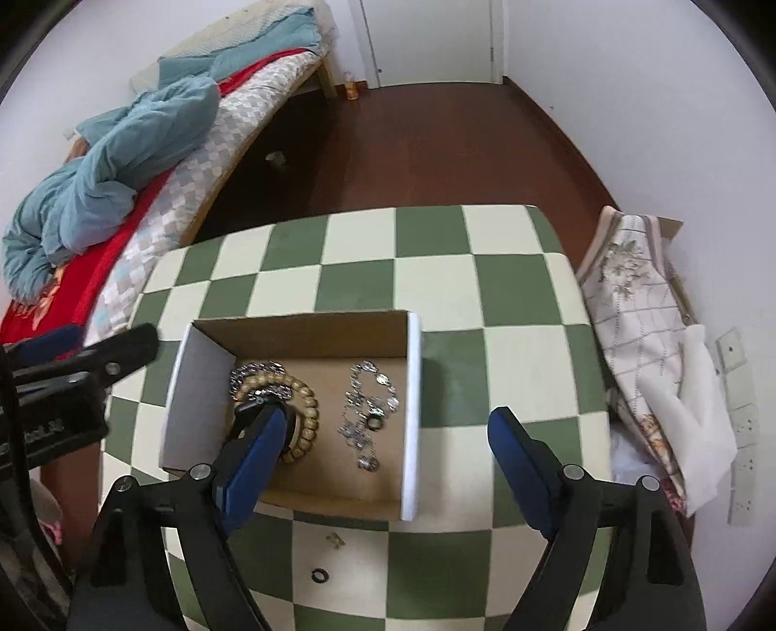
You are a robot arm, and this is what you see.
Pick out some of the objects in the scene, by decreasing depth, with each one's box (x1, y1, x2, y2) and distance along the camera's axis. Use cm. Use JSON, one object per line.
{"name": "orange bottle", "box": [344, 72, 358, 100], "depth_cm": 148.4}
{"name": "wooden bead bracelet", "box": [233, 370, 319, 464], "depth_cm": 24.1}
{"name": "silver chain bracelet", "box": [229, 362, 293, 403], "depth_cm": 23.7}
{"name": "cardboard box", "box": [160, 311, 421, 520], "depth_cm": 23.3}
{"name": "silver chain bracelet", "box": [338, 360, 399, 472], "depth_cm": 22.3}
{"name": "black ring", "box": [311, 568, 329, 584], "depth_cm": 17.0}

